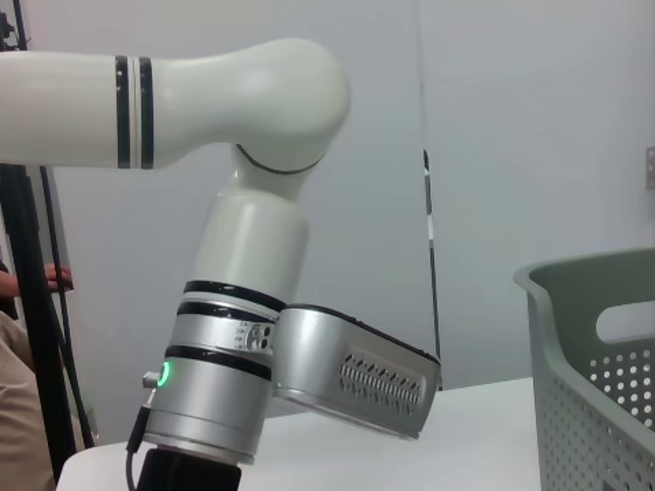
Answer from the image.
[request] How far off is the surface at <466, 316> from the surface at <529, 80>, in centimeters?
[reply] 26.7 centimeters
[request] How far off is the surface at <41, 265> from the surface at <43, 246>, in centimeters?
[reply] 7.7 centimeters
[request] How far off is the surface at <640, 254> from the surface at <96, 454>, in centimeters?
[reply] 51.3 centimeters
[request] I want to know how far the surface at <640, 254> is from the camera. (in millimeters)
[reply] 571 millimeters
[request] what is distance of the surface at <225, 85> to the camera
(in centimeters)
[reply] 42.2 centimeters
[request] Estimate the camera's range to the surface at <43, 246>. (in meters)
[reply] 1.171 meters
